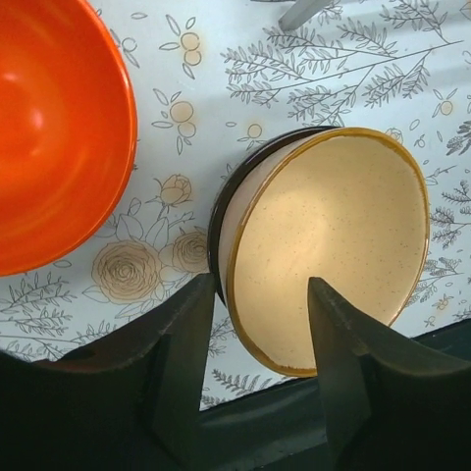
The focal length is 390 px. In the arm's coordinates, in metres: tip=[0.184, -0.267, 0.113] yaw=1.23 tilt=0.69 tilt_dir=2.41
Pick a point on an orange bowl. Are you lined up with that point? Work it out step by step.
Orange bowl: pixel (47, 122)
Spot straight below the gripper: (248, 271)
Offset right in the image ≈ -0.075 m
Offset up in the image ≈ 0.062 m
Image right, in the arm's axes = (cos(yaw), sin(yaw)) = (cos(1.23), sin(1.23)) = (0.334, 0.942)
Image up, in the arm's axes = (-sin(yaw), cos(yaw)) = (-0.942, 0.334)
Move = offset right × image right + offset up × image up = -0.075 × (0.334, 0.942) + 0.062 × (-0.942, 0.334) = (-0.083, -0.050) m
New position = tip + move = (0.184, -0.267) + (-0.083, -0.050) = (0.101, -0.317) m
Length of the move = √((-0.083)² + (-0.050)²) = 0.097 m
Lined up (within 0.02 m)? 0.097 ≥ 0.02, so no
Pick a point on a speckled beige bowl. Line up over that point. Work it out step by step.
Speckled beige bowl: pixel (333, 206)
Spot straight below the gripper: (248, 271)
Offset right in the image ≈ 0.048 m
Offset up in the image ≈ 0.023 m
Image right, in the arm's axes = (cos(yaw), sin(yaw)) = (cos(1.23), sin(1.23)) = (0.334, 0.942)
Image up, in the arm's axes = (-sin(yaw), cos(yaw)) = (-0.942, 0.334)
Move = offset right × image right + offset up × image up = 0.048 × (0.334, 0.942) + 0.023 × (-0.942, 0.334) = (-0.006, 0.053) m
New position = tip + move = (0.184, -0.267) + (-0.006, 0.053) = (0.178, -0.214) m
Length of the move = √((-0.006)² + 0.053²) = 0.053 m
Lined up to begin with (within 0.02 m)? 0.053 ≥ 0.02, so no
